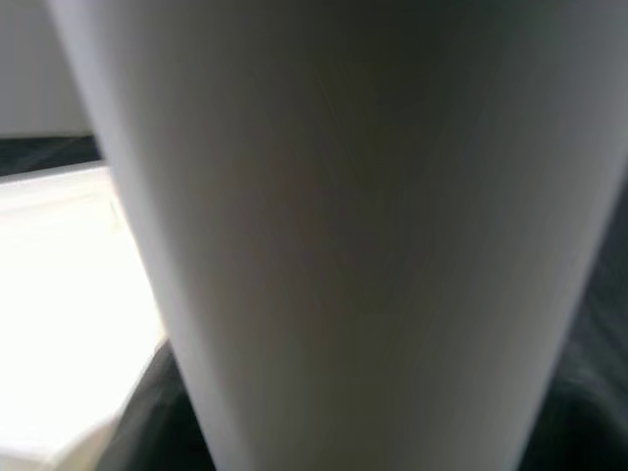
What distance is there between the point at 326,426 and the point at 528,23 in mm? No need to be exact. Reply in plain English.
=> Around 60 millimeters.
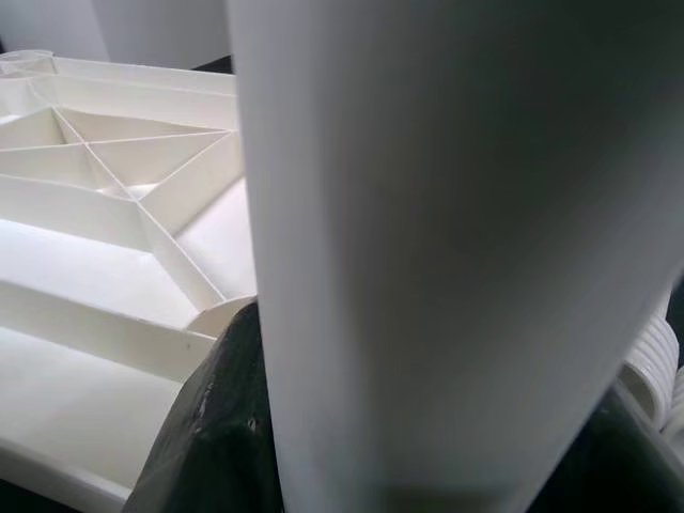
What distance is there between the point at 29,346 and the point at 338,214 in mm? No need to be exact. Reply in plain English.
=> Around 154 millimeters.
